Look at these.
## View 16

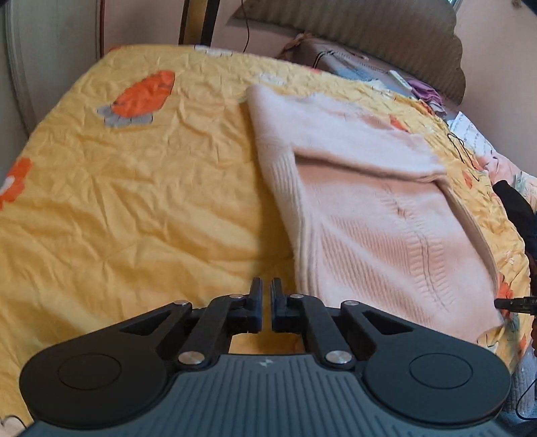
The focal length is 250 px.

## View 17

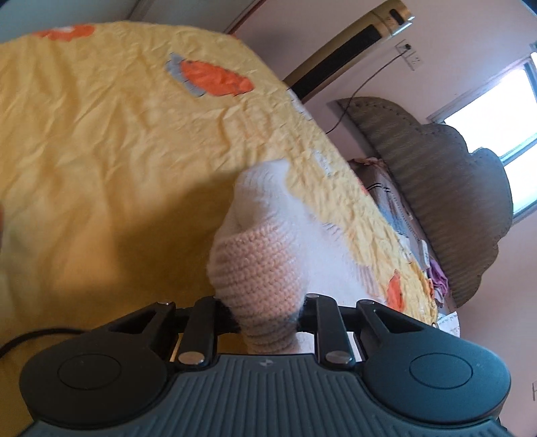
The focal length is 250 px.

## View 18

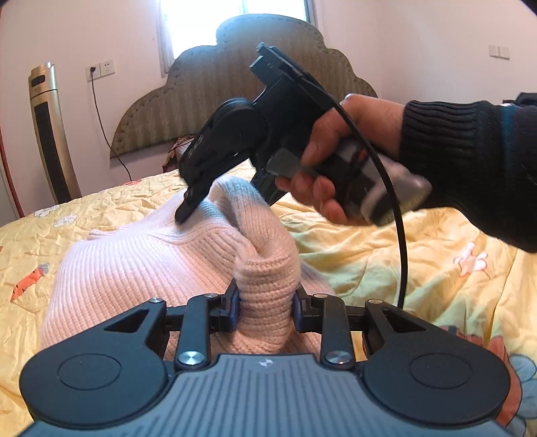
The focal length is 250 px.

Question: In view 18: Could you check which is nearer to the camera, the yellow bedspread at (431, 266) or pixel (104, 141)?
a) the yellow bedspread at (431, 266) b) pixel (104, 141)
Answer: a

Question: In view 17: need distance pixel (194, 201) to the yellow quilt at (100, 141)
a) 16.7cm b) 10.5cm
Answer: b

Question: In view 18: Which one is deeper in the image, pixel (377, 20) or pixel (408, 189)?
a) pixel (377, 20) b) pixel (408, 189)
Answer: a

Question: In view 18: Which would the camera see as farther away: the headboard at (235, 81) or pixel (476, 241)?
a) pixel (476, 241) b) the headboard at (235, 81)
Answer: b

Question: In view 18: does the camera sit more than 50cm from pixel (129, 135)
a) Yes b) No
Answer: a

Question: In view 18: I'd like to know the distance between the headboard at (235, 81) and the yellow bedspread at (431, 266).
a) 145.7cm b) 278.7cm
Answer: a

